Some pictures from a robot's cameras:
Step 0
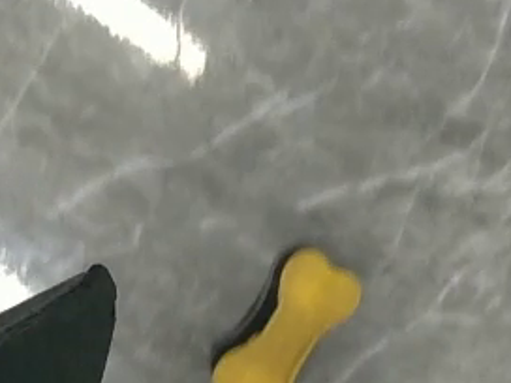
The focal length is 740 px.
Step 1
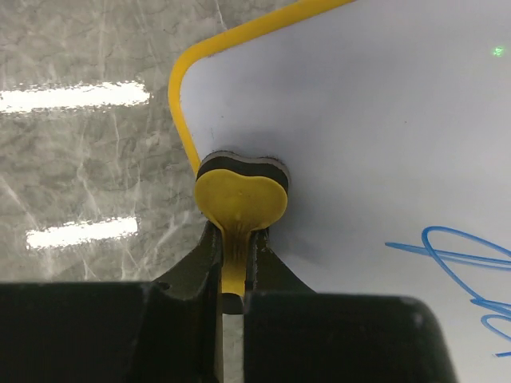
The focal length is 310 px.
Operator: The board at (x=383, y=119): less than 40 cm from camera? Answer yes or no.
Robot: Yes.
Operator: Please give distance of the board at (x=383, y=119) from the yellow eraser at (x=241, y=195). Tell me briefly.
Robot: Straight line: 9.3 cm.
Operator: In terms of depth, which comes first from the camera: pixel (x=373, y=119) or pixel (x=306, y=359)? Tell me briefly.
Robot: It looks like pixel (x=306, y=359) is nearer.
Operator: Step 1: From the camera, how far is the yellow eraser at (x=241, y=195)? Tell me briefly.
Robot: Somewhere near 12.2 cm.
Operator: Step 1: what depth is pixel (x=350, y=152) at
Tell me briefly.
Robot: Roughly 16.8 cm from the viewpoint.
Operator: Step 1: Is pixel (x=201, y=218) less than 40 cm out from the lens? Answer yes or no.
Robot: Yes.
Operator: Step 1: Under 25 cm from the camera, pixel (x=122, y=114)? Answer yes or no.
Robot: Yes.
